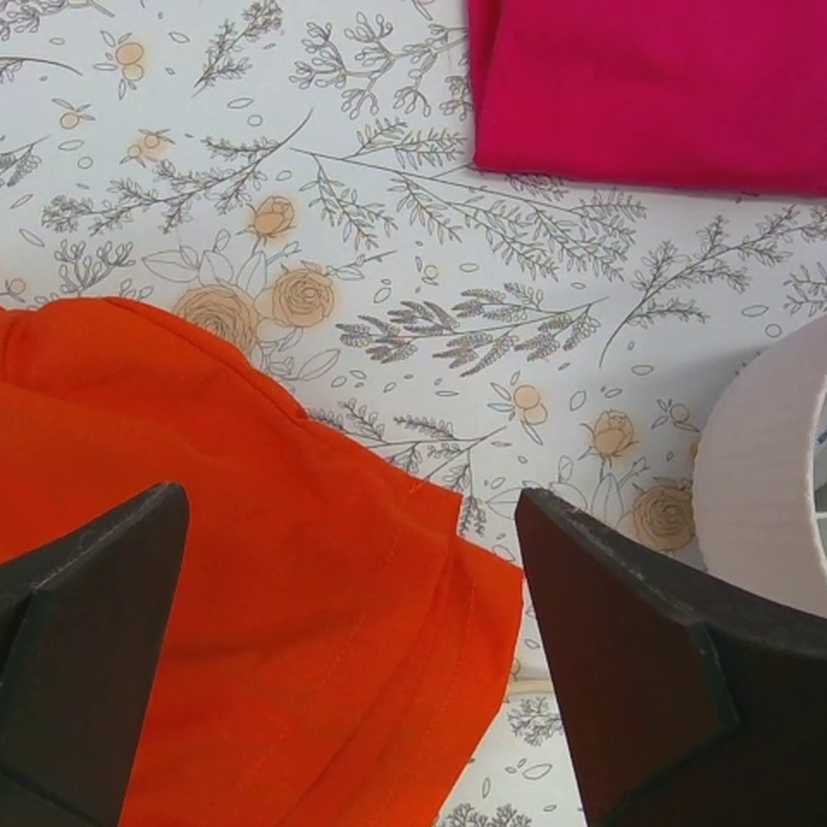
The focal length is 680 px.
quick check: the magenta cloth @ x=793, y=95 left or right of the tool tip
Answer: Right, that's it.
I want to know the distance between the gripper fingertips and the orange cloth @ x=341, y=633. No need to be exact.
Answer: It's 9 centimeters.
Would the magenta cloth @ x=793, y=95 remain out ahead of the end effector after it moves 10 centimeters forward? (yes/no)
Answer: yes
